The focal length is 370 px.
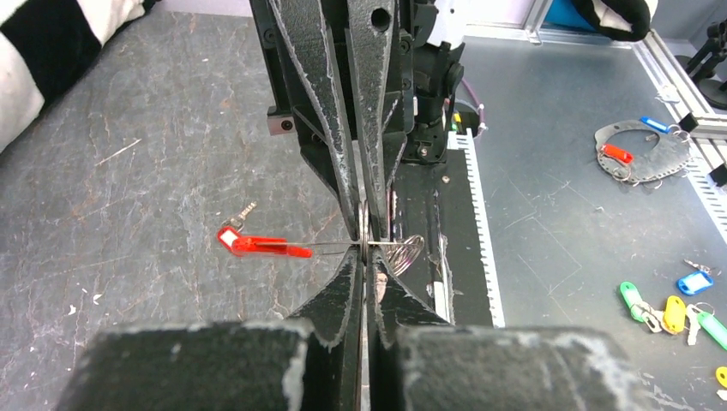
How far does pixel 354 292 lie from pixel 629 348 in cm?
45.9

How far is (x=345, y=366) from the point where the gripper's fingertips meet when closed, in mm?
102

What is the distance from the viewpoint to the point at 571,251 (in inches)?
19.00

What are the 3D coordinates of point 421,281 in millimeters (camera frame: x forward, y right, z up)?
(447, 63, -90)

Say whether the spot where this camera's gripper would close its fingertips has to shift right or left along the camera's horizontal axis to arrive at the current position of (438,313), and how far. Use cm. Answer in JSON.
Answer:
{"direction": "right", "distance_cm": 8.1}

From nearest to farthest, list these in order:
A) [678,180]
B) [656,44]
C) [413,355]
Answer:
[413,355] → [678,180] → [656,44]

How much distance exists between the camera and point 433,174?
53.9 centimetres

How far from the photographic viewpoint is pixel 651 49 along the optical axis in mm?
759

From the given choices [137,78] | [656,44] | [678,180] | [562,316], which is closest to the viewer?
[562,316]

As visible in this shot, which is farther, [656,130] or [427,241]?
[656,130]

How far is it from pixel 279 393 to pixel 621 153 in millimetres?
687

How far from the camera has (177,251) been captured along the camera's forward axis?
446mm

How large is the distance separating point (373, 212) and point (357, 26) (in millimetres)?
70

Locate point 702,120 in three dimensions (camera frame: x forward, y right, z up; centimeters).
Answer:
(61.1, 55.5, 14.4)

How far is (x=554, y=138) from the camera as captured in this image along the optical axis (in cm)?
59.8

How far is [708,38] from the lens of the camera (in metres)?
0.829

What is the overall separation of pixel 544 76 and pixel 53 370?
82.7 centimetres

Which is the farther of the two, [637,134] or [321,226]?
[637,134]

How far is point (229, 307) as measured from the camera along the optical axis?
41.3 centimetres

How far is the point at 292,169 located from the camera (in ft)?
1.730

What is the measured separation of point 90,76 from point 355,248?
693 mm

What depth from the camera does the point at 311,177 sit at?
0.522 m

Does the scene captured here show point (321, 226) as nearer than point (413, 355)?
No

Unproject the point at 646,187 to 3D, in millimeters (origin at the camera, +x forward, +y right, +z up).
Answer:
(553, 418, 30)

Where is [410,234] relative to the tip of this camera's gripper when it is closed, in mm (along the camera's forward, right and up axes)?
(332, 55, -17)

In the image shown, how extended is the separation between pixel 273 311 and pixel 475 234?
270 millimetres

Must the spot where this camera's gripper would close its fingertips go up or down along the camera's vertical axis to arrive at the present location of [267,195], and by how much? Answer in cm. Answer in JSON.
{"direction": "up", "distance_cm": 3.3}
